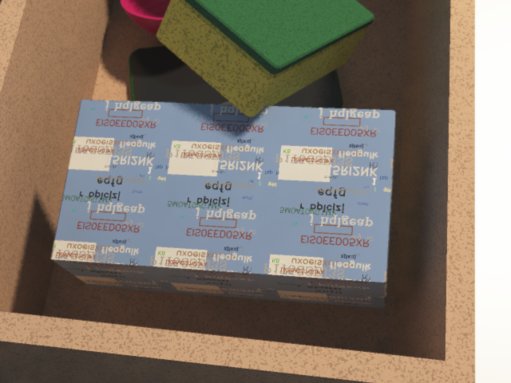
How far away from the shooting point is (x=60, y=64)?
0.538 meters

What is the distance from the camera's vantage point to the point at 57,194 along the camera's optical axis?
56.2 centimetres

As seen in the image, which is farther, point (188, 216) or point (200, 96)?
point (200, 96)

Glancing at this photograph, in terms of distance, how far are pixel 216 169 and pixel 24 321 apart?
12.9 cm

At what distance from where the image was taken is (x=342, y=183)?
438 millimetres

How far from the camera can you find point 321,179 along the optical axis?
0.440 meters

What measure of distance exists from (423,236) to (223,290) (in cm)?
11.7

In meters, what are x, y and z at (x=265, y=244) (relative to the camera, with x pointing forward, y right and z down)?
(0.432, 0.005, 0.027)

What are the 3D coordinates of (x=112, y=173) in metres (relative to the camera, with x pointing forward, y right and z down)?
(0.459, -0.078, -0.010)

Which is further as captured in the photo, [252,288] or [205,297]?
[205,297]

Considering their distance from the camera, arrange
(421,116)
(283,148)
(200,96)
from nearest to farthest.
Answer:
(283,148), (421,116), (200,96)

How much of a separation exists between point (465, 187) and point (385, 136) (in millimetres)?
53

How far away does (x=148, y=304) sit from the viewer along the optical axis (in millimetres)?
562

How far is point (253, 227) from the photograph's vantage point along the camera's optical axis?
17.18 inches

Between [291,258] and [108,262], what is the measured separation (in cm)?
9.7

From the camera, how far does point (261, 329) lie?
1.820ft

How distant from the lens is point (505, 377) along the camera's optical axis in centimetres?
54.5
